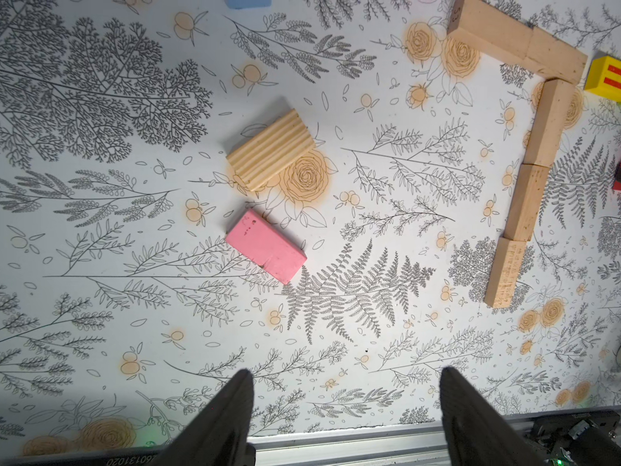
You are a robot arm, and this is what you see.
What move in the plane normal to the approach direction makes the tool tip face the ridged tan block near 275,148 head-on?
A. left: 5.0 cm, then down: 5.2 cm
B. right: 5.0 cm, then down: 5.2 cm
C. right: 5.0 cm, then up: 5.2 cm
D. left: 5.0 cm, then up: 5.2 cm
D
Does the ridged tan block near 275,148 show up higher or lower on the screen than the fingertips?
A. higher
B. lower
A
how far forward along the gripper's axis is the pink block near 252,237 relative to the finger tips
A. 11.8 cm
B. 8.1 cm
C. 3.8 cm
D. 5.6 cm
A
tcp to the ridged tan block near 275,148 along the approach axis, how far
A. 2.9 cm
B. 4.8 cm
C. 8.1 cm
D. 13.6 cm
D
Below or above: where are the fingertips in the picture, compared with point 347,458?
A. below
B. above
B
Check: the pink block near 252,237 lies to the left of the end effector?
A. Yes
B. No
A
